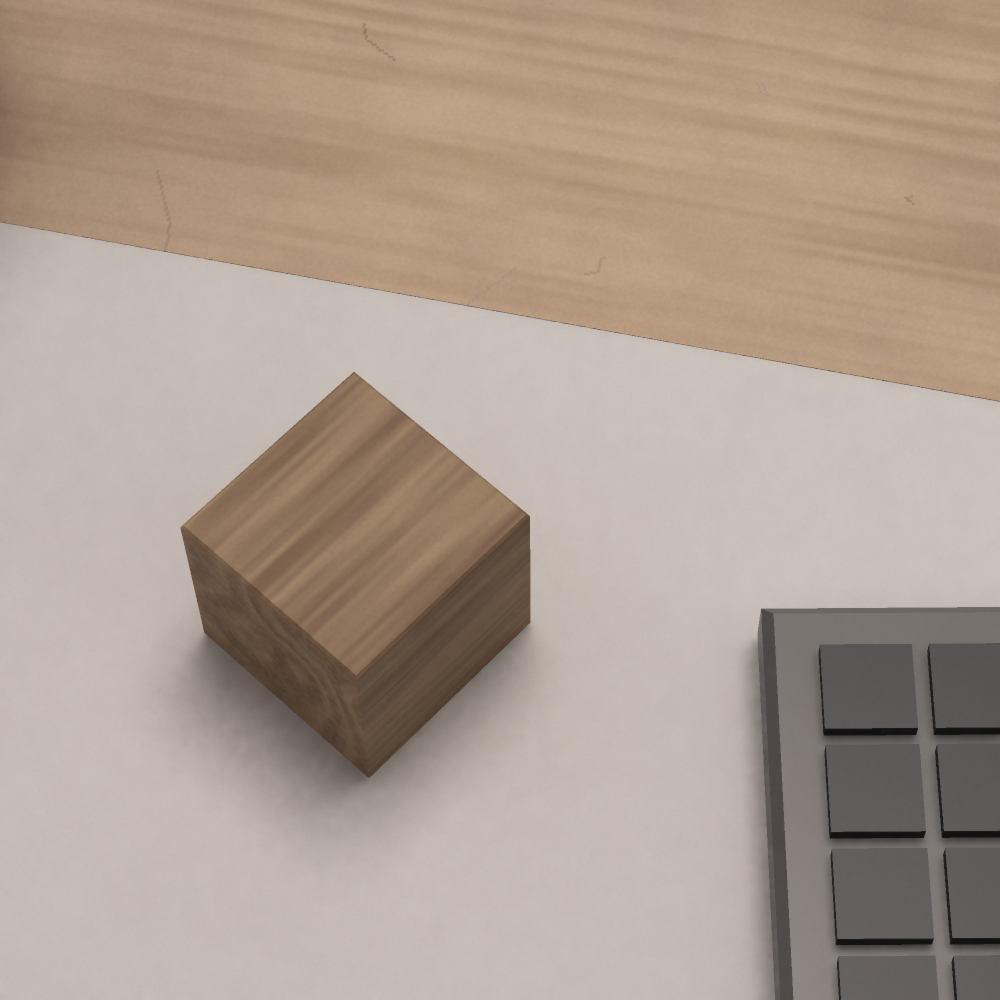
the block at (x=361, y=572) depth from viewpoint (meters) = 0.496
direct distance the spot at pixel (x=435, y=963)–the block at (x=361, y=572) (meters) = 0.069
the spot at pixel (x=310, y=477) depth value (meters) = 0.505
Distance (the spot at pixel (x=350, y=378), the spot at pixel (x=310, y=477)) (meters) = 0.021
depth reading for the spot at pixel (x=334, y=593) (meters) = 0.494
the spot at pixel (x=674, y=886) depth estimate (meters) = 0.513
